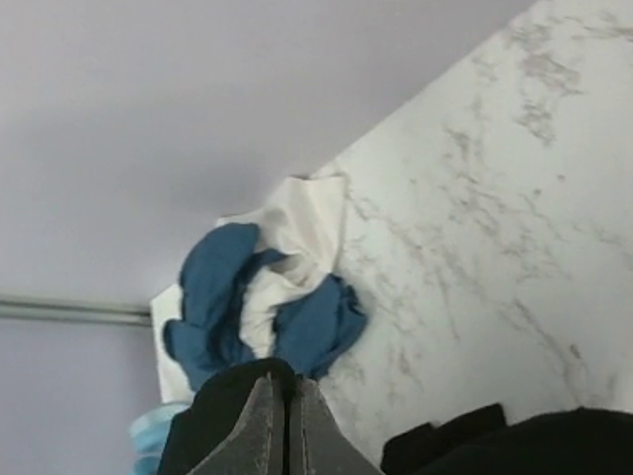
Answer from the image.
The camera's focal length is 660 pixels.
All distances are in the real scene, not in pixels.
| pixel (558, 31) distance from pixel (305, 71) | 0.235 m |
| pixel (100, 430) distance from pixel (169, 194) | 0.441 m |
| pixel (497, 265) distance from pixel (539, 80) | 0.173 m |
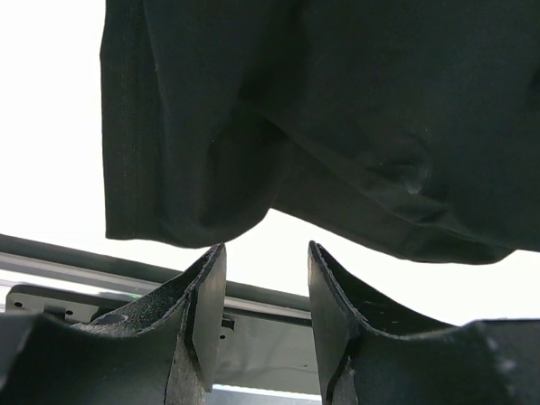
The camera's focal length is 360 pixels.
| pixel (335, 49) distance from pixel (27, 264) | 0.289 m |
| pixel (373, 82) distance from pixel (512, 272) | 0.267 m |
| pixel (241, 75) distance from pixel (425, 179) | 0.164 m |
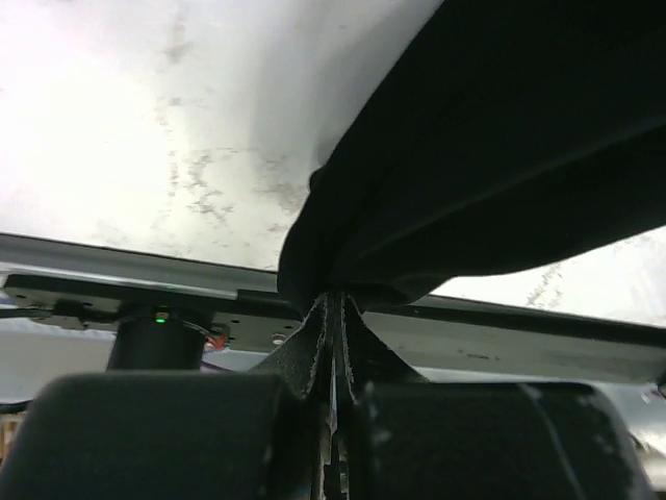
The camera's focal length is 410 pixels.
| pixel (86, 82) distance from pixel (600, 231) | 0.201 m |
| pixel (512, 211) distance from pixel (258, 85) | 0.105 m |
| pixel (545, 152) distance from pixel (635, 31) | 0.038 m |
